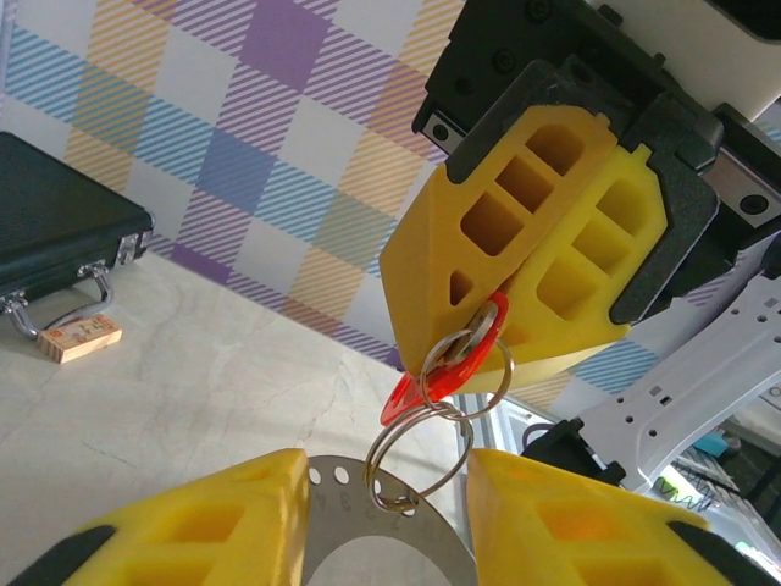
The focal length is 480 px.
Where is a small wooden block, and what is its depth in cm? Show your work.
Location: (77, 337)
Opposite edges: (73, 320), (86, 355)
Size in the image = sqrt((86 - 73)^2 + (355 - 320)^2) = 37 px
Actual size: about 3.4 cm
Distance = focal length * actual size / size in the image = 480 * 3.4 / 37 = 44.1 cm
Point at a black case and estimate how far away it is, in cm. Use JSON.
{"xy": [49, 232], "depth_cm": 42.8}
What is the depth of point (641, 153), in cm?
10.3
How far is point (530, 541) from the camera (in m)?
0.06
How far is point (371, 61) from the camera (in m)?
0.58
